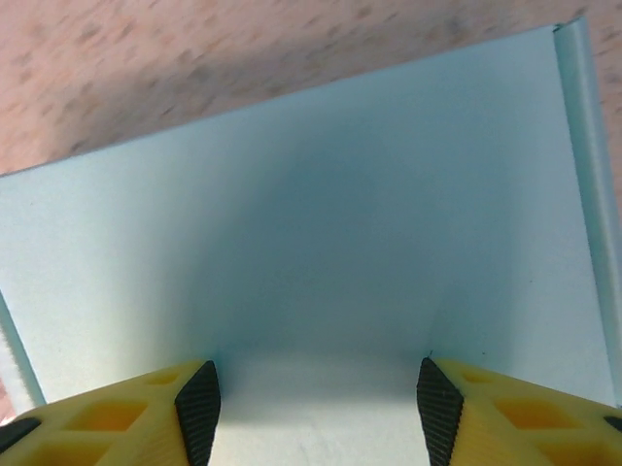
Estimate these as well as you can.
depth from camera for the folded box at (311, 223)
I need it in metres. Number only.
0.091
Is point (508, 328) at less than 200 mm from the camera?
Yes
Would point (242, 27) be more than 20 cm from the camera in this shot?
No
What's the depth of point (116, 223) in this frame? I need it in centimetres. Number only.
9.2
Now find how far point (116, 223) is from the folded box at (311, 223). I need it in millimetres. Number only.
47
